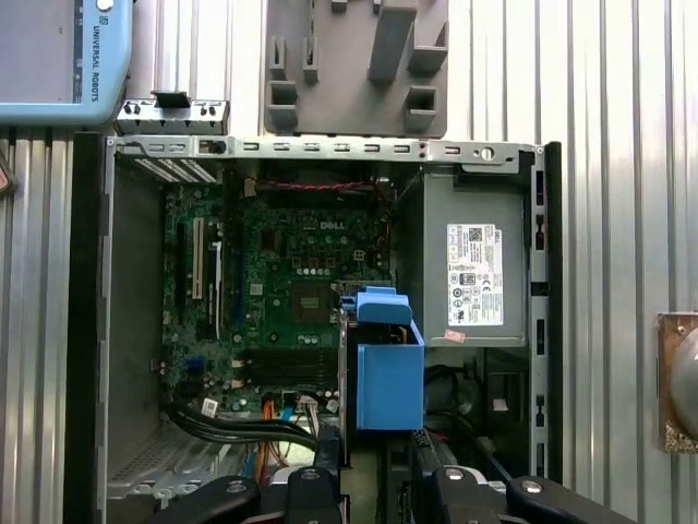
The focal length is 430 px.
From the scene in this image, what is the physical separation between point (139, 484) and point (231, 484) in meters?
0.276

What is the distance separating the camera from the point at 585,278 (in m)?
0.493

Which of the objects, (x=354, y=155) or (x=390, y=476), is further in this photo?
(x=354, y=155)

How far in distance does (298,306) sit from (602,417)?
0.369 m

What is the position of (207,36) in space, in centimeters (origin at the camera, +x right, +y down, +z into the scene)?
(-16.1, -26.2, 48.7)

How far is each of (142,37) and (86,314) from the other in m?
0.348

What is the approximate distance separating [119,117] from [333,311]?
0.872 ft

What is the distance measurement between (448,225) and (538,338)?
108 mm

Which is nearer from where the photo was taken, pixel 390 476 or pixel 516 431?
pixel 390 476

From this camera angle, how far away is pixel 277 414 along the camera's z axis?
0.432 metres

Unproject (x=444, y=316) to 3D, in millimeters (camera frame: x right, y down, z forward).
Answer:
(72, 37, 328)

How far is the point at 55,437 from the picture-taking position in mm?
466

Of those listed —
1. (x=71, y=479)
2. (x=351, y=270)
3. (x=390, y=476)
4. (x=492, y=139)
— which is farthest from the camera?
(x=492, y=139)

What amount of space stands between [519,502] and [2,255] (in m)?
0.565

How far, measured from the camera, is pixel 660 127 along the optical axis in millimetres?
501

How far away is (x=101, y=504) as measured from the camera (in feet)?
1.001

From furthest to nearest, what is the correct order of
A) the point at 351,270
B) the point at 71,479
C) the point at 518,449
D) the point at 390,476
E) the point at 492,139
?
1. the point at 492,139
2. the point at 351,270
3. the point at 518,449
4. the point at 71,479
5. the point at 390,476

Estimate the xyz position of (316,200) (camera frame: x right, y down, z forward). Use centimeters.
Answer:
(-2.8, -5.7, 37.3)

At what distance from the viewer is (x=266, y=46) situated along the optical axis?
1.592ft

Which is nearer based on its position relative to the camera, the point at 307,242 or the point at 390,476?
the point at 390,476

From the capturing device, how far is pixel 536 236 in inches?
12.73

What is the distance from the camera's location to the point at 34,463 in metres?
0.465

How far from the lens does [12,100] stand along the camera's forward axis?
452mm
